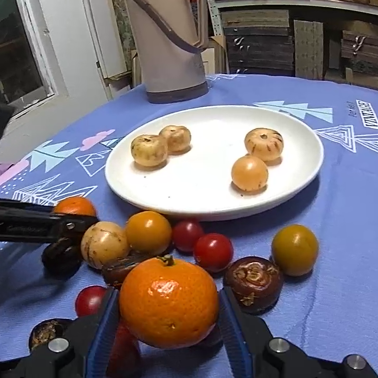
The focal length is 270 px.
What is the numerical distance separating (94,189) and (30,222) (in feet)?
0.58

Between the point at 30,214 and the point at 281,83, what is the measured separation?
66.6 cm

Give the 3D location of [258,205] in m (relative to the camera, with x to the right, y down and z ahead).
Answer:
(0.056, 0.012, 0.209)

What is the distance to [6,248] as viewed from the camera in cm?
26.3

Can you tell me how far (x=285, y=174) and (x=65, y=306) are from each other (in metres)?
0.26

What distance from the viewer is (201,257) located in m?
0.19

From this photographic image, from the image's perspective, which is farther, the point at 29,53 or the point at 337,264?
the point at 29,53

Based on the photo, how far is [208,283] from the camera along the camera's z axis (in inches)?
4.49

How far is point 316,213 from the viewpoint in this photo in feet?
0.79

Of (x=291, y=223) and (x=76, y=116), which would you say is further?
(x=76, y=116)

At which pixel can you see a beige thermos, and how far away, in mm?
(167, 28), 505 mm

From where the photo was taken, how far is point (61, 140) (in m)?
0.52

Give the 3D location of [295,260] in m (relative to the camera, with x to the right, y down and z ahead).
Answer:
(0.075, 0.047, 0.171)

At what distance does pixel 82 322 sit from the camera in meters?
0.08

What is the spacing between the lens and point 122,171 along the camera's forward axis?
1.057 feet

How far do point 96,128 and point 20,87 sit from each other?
1.14 metres

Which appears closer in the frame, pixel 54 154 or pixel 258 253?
pixel 258 253

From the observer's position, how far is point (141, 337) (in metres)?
0.10
